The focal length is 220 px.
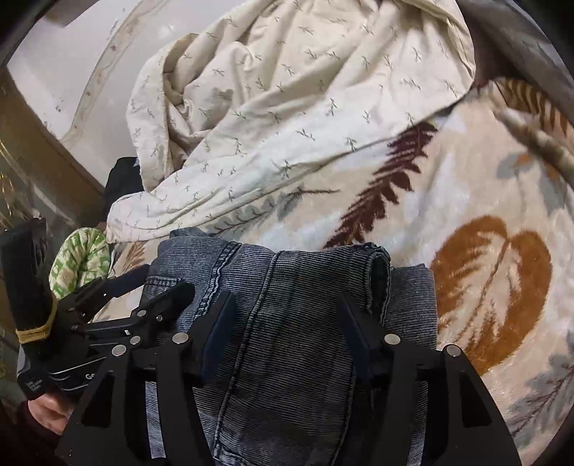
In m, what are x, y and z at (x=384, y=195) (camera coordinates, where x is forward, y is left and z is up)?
(0.169, -0.083, 0.036)

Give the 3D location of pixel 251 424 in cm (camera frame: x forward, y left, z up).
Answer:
(8.1, 1.7, -9.4)

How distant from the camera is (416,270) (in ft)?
0.325

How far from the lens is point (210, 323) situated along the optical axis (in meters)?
0.086

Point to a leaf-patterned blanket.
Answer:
(466, 201)

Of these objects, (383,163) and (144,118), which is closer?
(383,163)

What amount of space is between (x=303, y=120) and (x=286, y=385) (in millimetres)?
251

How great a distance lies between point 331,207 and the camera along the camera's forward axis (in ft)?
0.626

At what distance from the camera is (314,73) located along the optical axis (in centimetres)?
21.4

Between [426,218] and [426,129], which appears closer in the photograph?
[426,218]

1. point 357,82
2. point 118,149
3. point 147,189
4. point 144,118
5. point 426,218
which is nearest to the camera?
point 426,218

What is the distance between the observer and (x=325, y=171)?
21.1 cm

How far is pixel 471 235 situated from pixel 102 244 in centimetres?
65.7

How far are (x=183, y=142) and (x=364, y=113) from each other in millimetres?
301

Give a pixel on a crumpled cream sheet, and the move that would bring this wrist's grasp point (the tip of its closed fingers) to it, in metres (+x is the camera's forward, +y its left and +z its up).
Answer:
(287, 90), offset (0.104, -0.002, 0.226)

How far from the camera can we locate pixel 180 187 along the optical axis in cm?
33.6

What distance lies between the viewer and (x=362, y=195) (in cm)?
18.1

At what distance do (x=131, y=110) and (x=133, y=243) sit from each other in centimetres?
27.5

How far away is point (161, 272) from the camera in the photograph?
0.164 m
